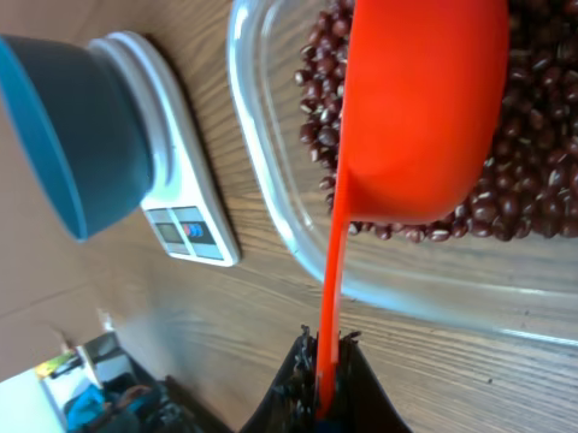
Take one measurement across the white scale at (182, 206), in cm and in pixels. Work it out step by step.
Actual span ≈ 21.3 cm
Edges: (120, 33), (202, 263)
Apparent span = sqrt((202 - 120)^2 + (263 - 33)^2) = 244 px
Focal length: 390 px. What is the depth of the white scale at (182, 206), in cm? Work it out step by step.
Distance = focal length * actual span / apparent span = 390 * 21.3 / 244 = 34.0 cm
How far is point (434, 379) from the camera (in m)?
0.234
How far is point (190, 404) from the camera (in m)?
0.699
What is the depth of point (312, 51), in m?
0.143
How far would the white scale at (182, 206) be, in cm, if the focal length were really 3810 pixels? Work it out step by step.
Distance = focal length * actual span / apparent span = 3810 * 21.3 / 244 = 332.6 cm
